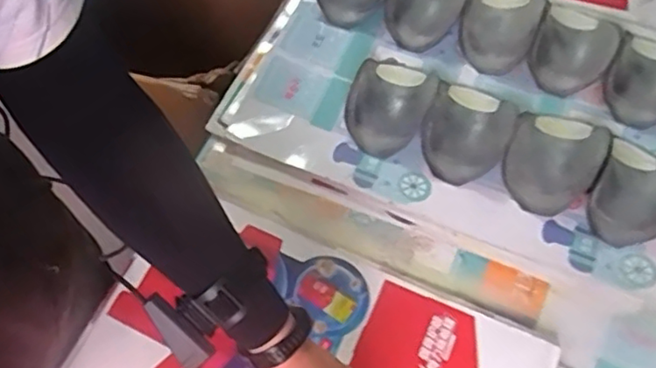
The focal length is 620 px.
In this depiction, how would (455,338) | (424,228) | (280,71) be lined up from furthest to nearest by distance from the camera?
(280,71) → (424,228) → (455,338)

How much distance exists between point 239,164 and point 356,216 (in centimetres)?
16.2

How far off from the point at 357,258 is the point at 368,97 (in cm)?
22.3

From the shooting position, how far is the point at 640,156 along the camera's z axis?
82.9cm

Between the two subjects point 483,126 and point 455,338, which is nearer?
point 455,338

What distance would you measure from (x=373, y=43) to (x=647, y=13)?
0.407m

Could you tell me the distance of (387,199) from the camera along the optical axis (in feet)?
2.569

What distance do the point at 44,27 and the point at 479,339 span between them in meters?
0.547

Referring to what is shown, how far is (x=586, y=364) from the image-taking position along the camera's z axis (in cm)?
70.8

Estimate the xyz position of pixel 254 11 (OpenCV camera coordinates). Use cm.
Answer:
(-16.3, -37.7, 134.9)

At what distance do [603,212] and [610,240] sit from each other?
33mm

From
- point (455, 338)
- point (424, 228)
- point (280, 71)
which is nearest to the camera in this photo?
point (455, 338)

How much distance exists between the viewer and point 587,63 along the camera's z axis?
871 mm

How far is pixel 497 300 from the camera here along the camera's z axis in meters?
0.740

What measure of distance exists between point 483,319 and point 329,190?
0.230 meters

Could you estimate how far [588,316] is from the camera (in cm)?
73.2

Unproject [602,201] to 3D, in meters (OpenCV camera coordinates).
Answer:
(0.318, 0.020, 0.778)

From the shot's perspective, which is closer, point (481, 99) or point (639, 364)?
point (639, 364)

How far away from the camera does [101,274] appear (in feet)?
2.283

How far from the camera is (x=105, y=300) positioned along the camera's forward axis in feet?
2.269

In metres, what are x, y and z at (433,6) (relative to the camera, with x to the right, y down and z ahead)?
(0.148, -0.255, 0.914)

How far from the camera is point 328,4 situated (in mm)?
894

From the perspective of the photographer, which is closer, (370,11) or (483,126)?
(483,126)
